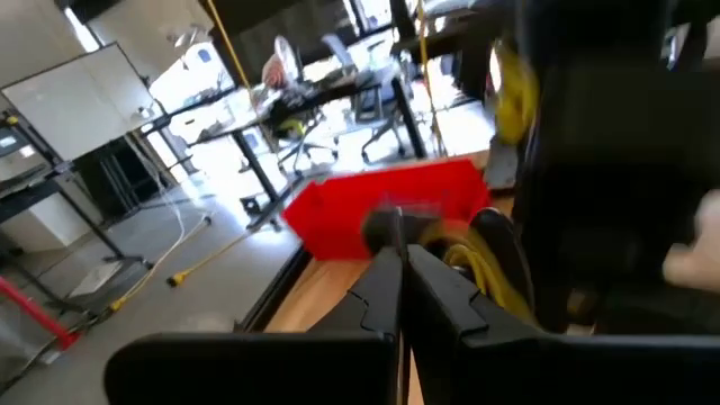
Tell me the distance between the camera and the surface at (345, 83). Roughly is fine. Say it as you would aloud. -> Seven feet.
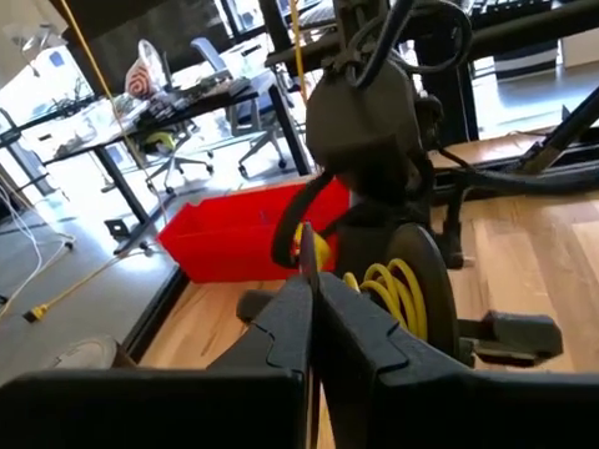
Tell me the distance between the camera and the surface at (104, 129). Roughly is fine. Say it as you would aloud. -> Eight feet.
